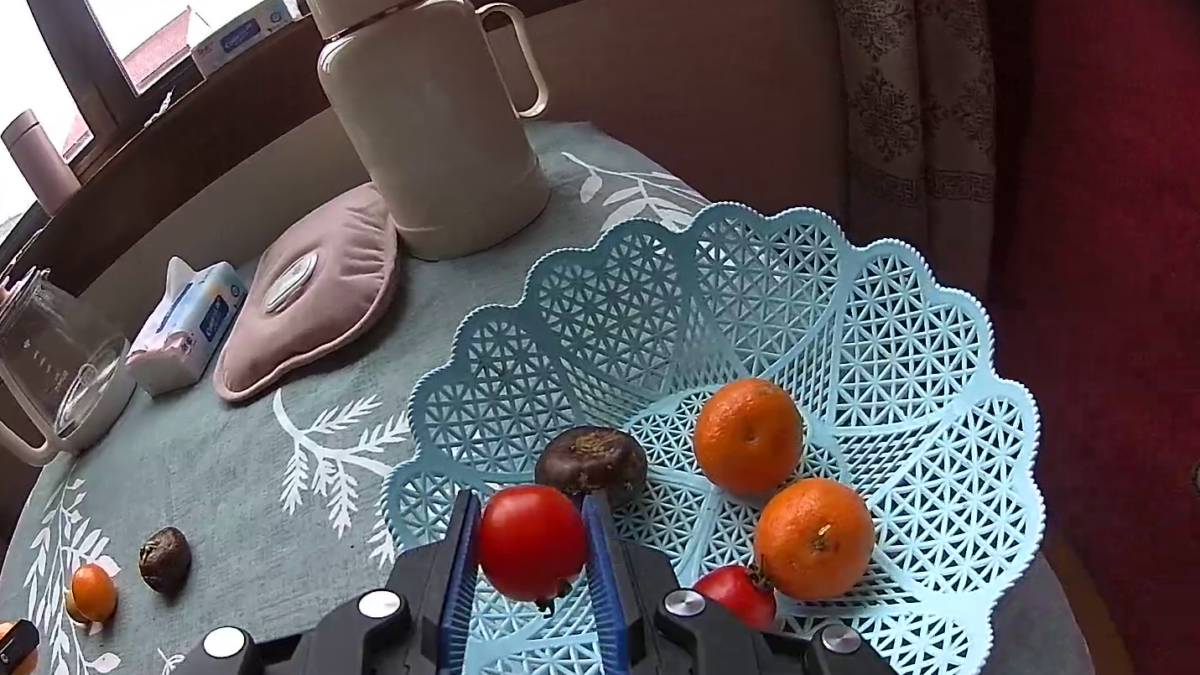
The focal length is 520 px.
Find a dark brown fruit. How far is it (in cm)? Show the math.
Pixel: (600, 461)
Edges: (539, 456), (646, 471)
Apparent span = sqrt((646 - 539)^2 + (471 - 456)^2) = 108 px
Real span ≈ 3.9 cm
Depth = focal length * real span / apparent span = 520 * 3.9 / 108 = 18.8 cm
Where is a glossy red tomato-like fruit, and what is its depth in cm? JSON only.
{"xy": [532, 539], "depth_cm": 10.4}
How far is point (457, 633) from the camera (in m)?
0.080
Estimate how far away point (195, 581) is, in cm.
24.1
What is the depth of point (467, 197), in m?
0.340
